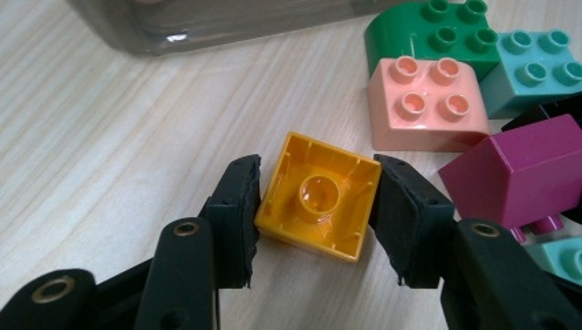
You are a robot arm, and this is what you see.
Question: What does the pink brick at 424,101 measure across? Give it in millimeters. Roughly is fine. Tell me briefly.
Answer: 43 millimetres, roughly.

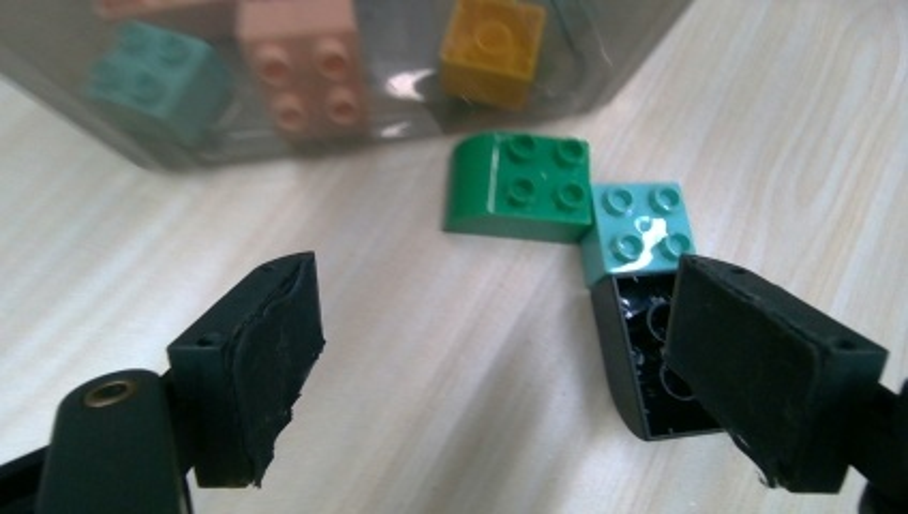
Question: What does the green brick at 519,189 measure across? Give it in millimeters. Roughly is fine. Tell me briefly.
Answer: 34 millimetres, roughly.

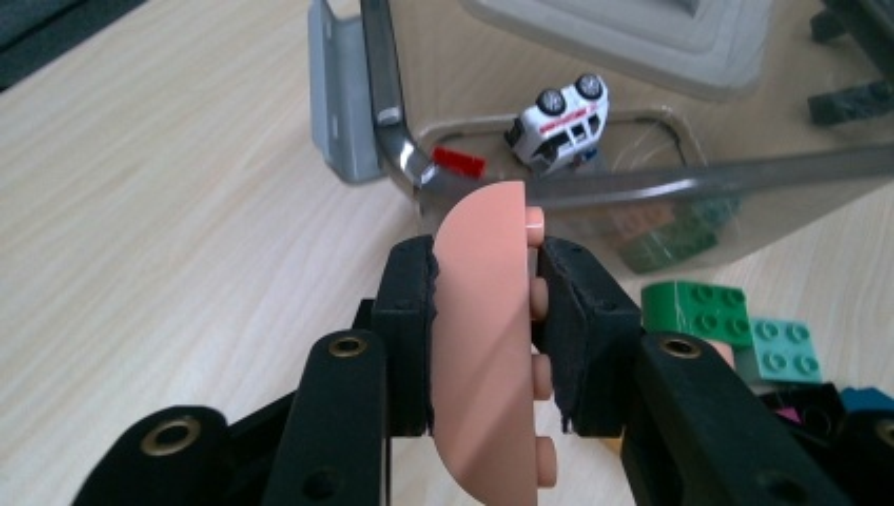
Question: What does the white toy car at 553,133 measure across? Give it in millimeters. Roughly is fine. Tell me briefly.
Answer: 63 millimetres, roughly.

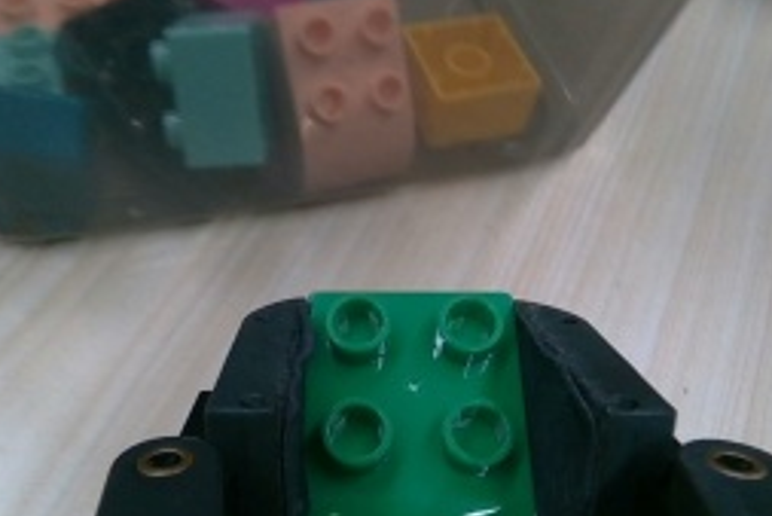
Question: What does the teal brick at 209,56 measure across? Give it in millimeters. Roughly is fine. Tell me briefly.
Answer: 21 millimetres, roughly.

